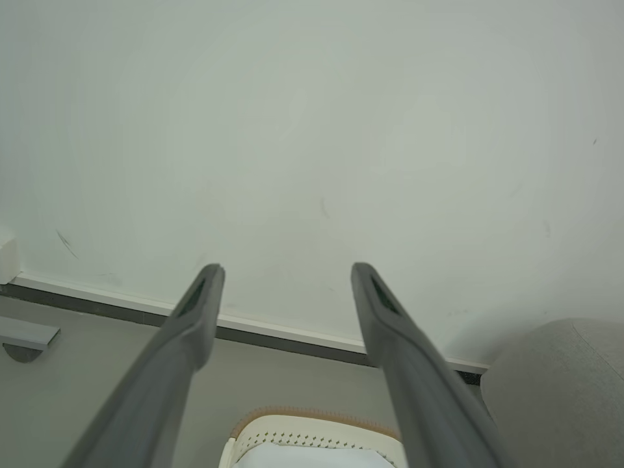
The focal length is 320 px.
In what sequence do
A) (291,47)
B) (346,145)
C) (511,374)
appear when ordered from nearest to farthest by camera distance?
(291,47), (346,145), (511,374)

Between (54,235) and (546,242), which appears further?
(546,242)

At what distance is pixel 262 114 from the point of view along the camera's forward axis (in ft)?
1.645

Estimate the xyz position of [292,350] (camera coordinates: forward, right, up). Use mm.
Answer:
(741, -46, -279)

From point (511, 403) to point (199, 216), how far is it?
668mm

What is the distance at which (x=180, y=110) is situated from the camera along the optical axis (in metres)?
0.487

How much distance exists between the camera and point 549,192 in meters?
0.598

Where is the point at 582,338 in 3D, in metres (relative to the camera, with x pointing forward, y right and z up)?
(0.545, 0.450, -0.174)

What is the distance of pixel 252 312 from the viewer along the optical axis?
686 millimetres

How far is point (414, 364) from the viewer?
0.231 ft

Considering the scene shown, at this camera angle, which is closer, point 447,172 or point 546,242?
point 447,172

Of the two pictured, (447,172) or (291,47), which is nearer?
(291,47)

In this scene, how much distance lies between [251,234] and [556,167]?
0.548 meters

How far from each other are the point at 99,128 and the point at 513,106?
26.15 inches

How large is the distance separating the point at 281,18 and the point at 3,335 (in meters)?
0.683

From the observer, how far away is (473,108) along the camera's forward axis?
20.58 inches

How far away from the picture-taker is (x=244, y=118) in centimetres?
50.2

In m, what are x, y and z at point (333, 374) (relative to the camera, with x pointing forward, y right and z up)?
(0.724, 0.050, -0.326)

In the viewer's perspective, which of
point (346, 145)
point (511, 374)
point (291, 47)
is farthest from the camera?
point (511, 374)

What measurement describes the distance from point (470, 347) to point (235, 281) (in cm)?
58.0

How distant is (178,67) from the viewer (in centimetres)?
46.0

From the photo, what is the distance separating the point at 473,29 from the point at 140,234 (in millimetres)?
638

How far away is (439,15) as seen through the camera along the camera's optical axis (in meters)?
0.462
